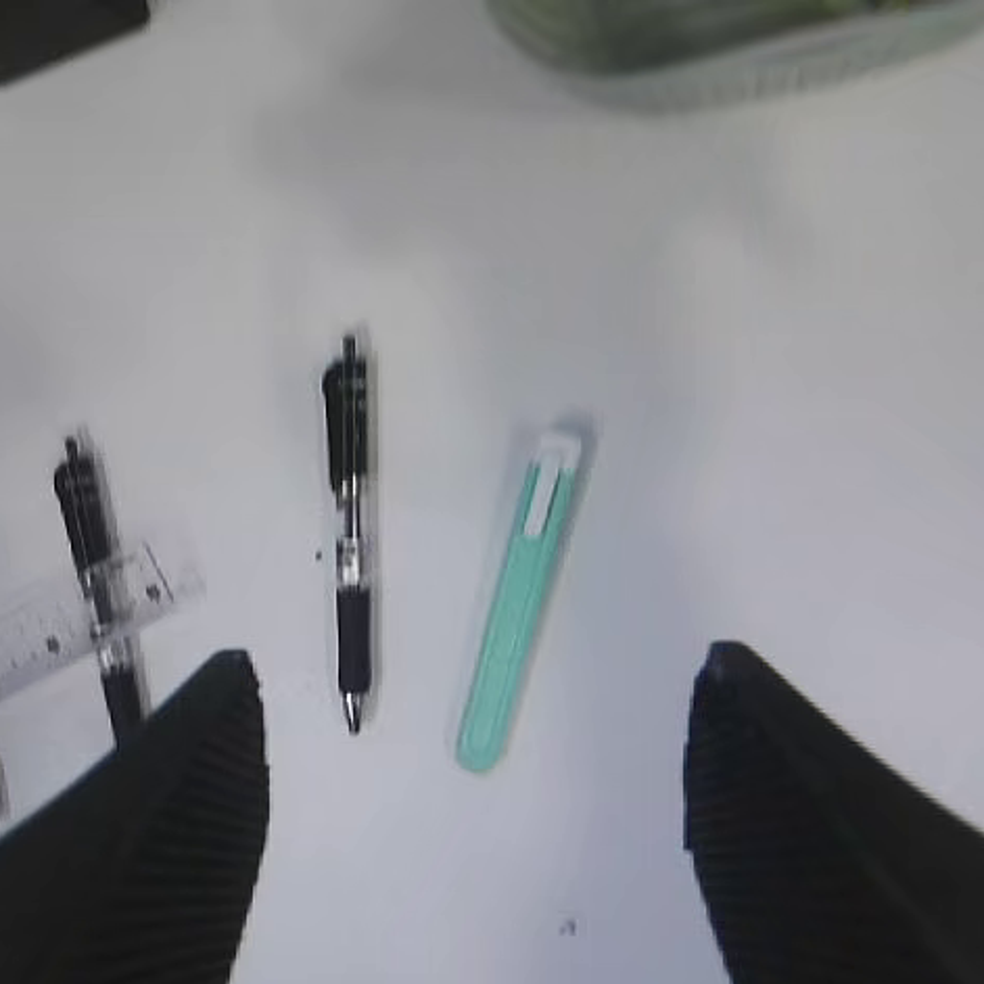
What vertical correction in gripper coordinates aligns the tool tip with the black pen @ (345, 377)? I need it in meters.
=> Down 0.048 m
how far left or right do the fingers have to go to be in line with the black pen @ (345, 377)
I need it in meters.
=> Left 0.038 m
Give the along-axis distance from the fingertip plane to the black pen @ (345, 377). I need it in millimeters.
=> 240 mm
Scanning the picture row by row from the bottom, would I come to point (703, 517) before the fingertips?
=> No
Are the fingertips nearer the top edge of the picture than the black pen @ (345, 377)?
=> No
